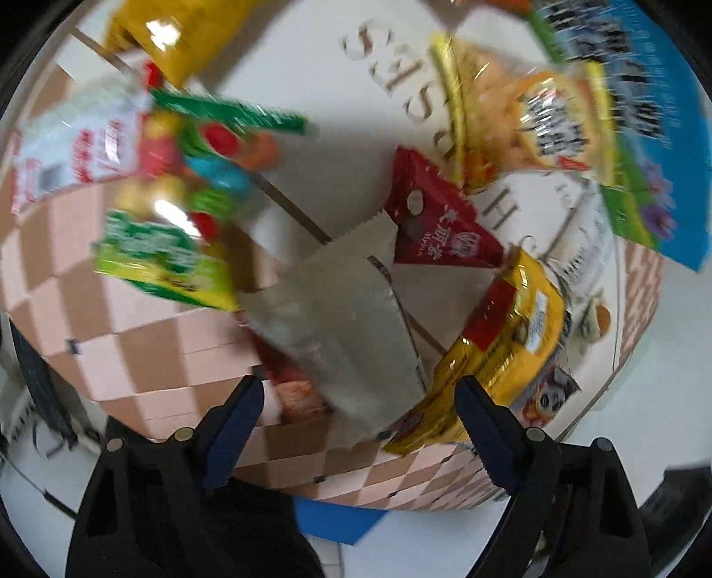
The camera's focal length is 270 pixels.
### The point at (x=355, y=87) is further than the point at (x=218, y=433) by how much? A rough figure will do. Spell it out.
twenty-one millimetres

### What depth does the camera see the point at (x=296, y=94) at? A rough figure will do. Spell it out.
eighty-six millimetres

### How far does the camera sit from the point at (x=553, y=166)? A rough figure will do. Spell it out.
one hundred twelve millimetres

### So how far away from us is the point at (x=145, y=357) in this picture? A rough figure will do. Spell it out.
one hundred sixteen millimetres

